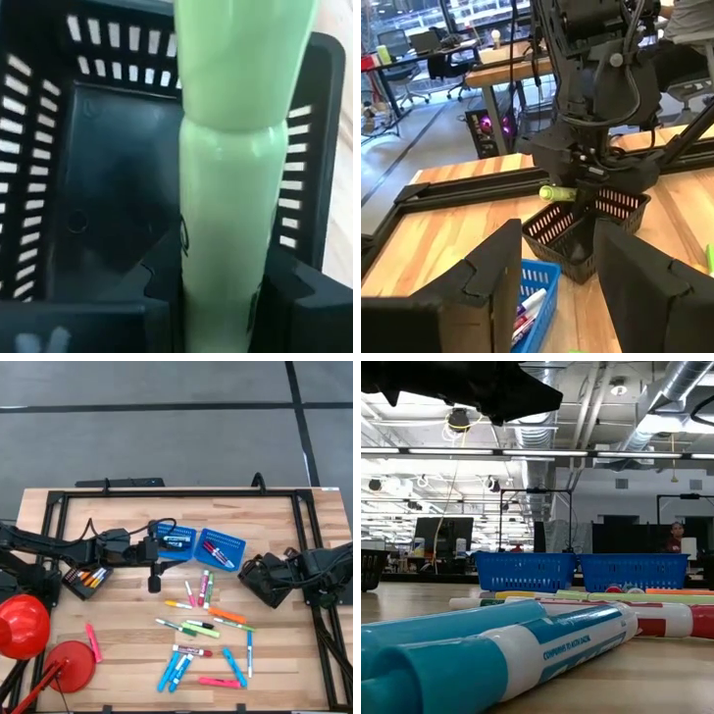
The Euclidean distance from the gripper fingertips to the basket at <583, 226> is 0.372m.
